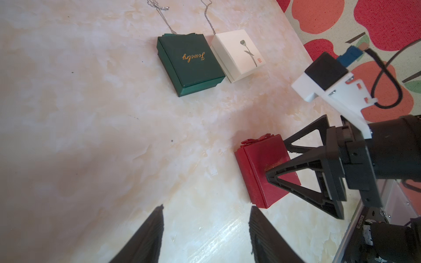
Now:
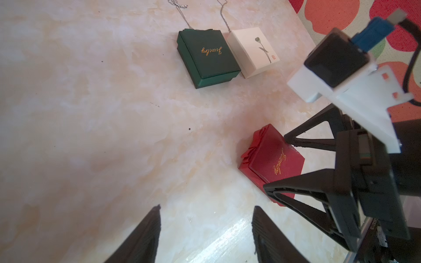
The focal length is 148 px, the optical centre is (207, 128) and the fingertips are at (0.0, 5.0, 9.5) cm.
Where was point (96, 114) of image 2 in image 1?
[66, 132]
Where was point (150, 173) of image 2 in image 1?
[129, 191]
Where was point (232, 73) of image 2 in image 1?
[216, 79]
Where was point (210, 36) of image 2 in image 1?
[192, 41]
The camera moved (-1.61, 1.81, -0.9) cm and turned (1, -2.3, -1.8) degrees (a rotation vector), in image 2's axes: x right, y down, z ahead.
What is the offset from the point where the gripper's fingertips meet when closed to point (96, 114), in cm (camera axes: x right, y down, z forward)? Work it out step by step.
Match in image 1: (66, 132)
Lens distortion: small
Without the rotation = (66, 132) rotated by (-1, 2.3, 1.8) degrees = (77, 130)
Shift in x = 77 − 96 = -19 px
Pixels from centre = 77 − 207 = -130 px
Depth = (focal length × move right − pixels from centre × move ahead) ÷ shift = (148 × (-1.61) − (-130) × (-0.9)) ÷ (-19) = (-238.28 − 117) ÷ (-19) = -355.28 ÷ (-19) = 18.7 cm
Right of the camera ≈ -14.1 cm
Down from the camera ≈ -1.6 cm
From the fingertips = (right, down, depth) − fingertips = (-14.1, -1.6, 18.7) − (0.0, 5.0, 9.5) = (-14.1, -6.6, 9.2) cm
Would the fingertips close on that exact spot? no
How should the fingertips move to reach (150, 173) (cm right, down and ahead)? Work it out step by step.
Match in image 1: (129, 191)
Lens distortion: small
Without the rotation = (129, 191) rotated by (-1, 2.3, 1.8) degrees = (134, 190)
Shift in y = 190 − 173 = 17 px
Pixels from centre = 190 − 128 = 62 px
Depth = (focal length × move down − pixels from centre × move ahead) ÷ shift = (148 × 1.81 − 62 × (-0.9)) ÷ 17 = (267.88 − (-55.8)) ÷ 17 = 323.68 ÷ 17 = 19.0 cm
Right of the camera ≈ -7.5 cm
Down from the camera ≈ 5.4 cm
From the fingertips = (right, down, depth) − fingertips = (-7.5, 5.4, 19.0) − (0.0, 5.0, 9.5) = (-7.5, 0.4, 9.5) cm
Would the fingertips close on that exact spot? no
